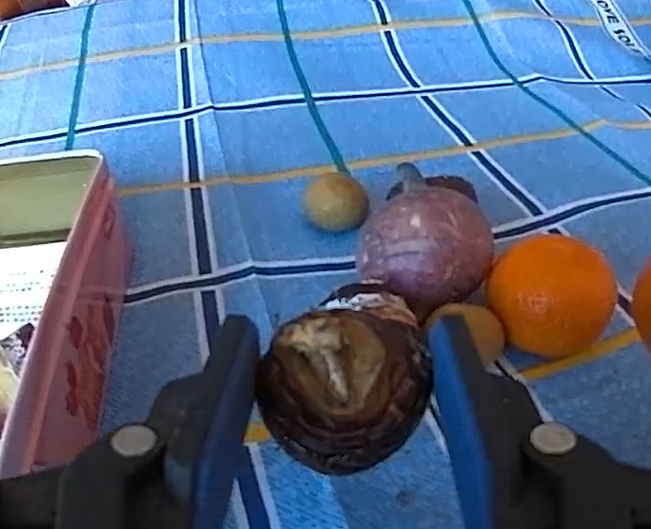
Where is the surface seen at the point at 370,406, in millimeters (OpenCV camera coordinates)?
(9, 28, 110)

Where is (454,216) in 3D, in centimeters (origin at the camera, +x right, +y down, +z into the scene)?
(4.3, -1.5, 18.7)

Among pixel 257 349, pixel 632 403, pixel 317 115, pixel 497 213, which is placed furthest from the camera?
pixel 317 115

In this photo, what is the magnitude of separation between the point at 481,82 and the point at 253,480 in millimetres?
326

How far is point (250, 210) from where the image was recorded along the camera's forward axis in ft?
0.880

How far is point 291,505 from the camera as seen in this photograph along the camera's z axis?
0.493 ft

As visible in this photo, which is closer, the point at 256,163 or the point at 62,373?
the point at 62,373

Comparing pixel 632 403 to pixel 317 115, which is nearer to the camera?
pixel 632 403

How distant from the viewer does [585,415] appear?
17.0 centimetres

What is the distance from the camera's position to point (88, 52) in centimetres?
37.8

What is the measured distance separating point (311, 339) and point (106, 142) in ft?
0.853

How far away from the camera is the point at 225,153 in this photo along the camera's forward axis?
0.313 m

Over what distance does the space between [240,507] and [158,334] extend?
8.0cm

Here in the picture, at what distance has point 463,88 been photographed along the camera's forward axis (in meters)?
0.377

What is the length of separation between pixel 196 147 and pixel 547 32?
0.304 metres

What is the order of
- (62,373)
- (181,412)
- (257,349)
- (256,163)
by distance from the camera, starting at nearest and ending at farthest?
(181,412)
(257,349)
(62,373)
(256,163)

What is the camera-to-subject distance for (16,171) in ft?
0.732

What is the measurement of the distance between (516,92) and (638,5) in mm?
240

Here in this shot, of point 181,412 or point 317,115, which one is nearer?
point 181,412

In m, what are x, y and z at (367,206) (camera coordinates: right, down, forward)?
(0.019, -0.026, 0.256)

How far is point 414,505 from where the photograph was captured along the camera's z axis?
149mm

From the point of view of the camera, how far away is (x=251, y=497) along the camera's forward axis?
0.152 metres

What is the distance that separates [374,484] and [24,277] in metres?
0.172
